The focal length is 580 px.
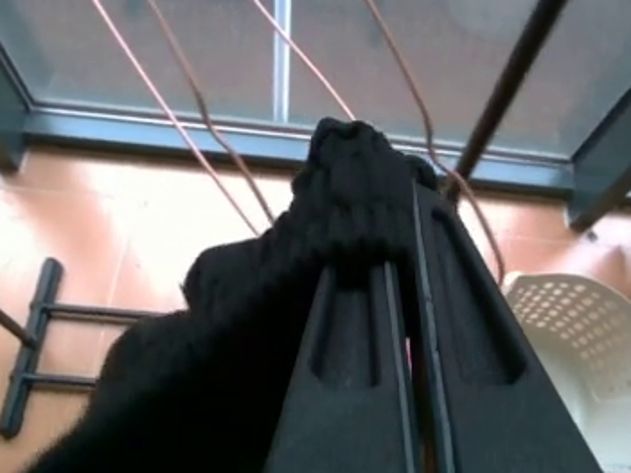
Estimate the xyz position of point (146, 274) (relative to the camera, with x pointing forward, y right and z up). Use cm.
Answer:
(139.7, -39.0, -8.8)

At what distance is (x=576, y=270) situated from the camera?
1482 mm

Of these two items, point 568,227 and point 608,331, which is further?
point 568,227

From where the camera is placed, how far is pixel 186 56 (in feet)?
4.284

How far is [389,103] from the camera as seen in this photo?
54.76 inches

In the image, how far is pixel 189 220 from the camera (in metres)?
1.459

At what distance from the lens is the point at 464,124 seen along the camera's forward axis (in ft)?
4.733

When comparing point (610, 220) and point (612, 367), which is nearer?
point (612, 367)

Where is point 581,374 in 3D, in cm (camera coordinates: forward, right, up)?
(132.6, 62.0, -32.2)

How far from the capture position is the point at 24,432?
124.6 cm

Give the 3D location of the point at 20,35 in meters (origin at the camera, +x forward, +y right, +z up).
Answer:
(1.287, -0.630, 0.433)

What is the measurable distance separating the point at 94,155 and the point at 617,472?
135.7cm

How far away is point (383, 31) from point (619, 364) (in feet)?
2.834

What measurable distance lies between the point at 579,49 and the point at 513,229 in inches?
19.59

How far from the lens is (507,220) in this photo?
152.2cm

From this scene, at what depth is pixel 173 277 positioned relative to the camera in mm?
1396

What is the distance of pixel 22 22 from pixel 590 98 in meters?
1.257

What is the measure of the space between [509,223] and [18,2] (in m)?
1.231

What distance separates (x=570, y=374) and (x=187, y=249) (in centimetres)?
95.3

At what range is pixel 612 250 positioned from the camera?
1510 mm
